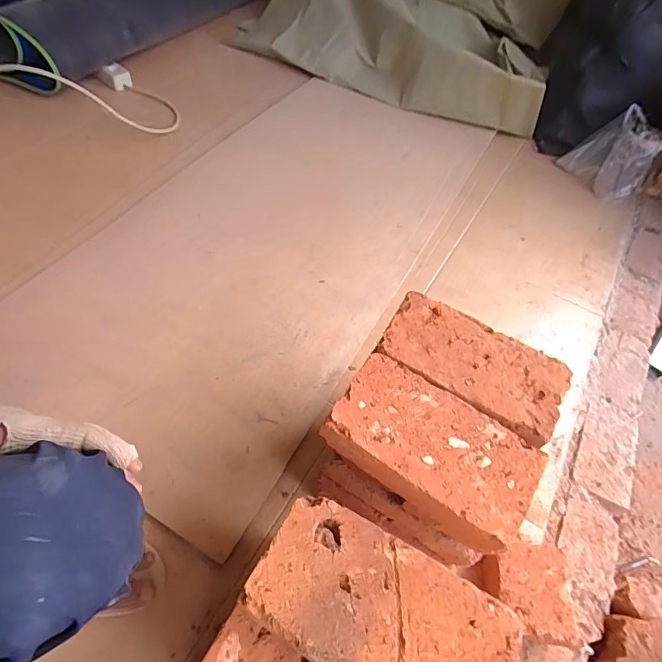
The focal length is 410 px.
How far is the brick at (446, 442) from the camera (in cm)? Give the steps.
Endpoints: (342, 397), (525, 516)
Physical size ~ 21.5 cm
Size in pixels = sqrt((525 - 342)**2 + (516 - 397)**2) = 218 px
Distance from the camera = focal length * physical size / size in pixels = 410 * 21.5 / 218 = 40.4 cm
